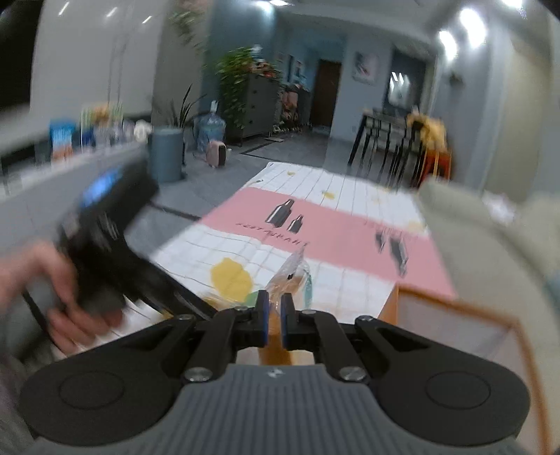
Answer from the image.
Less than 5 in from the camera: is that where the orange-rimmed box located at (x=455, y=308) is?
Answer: no
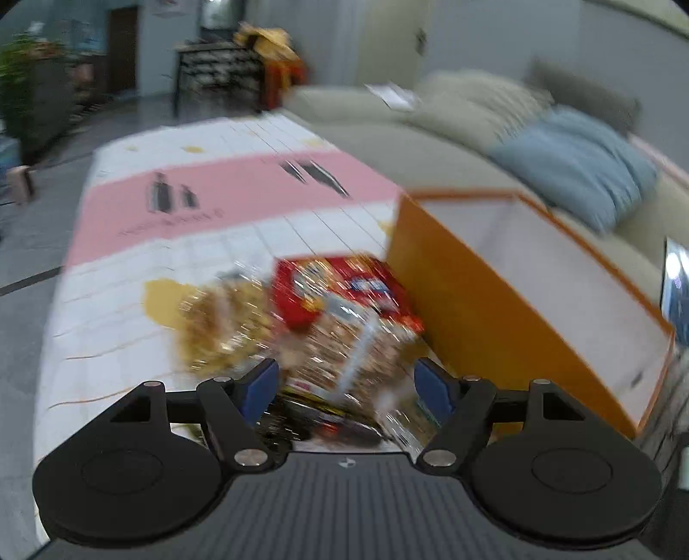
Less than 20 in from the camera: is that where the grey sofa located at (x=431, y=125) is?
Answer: no
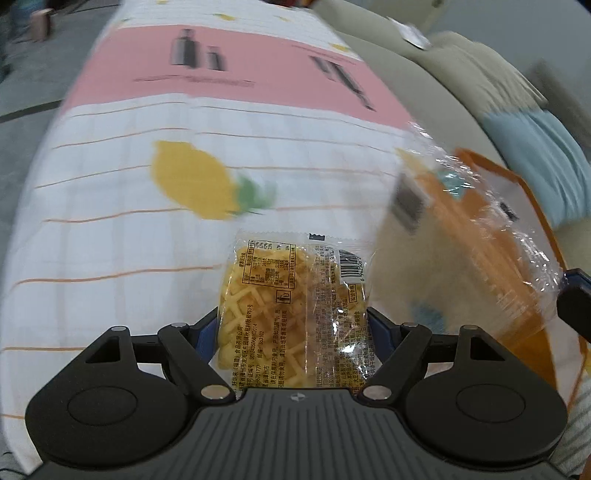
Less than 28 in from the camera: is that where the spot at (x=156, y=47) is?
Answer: yes
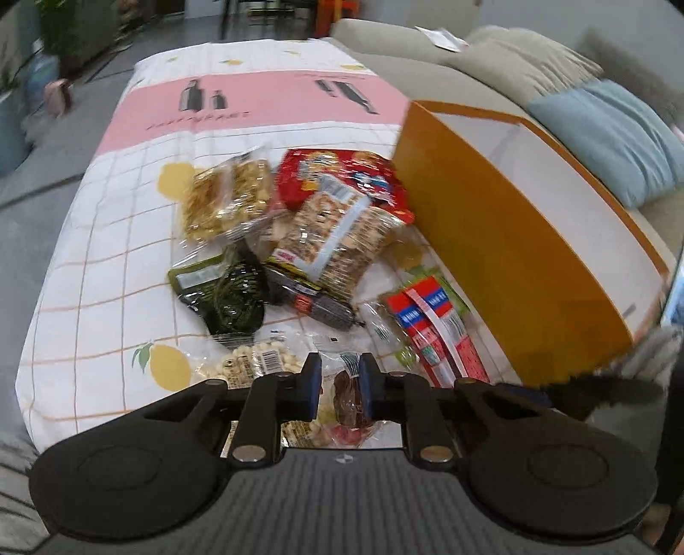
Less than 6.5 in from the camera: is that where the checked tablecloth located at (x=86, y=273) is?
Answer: no
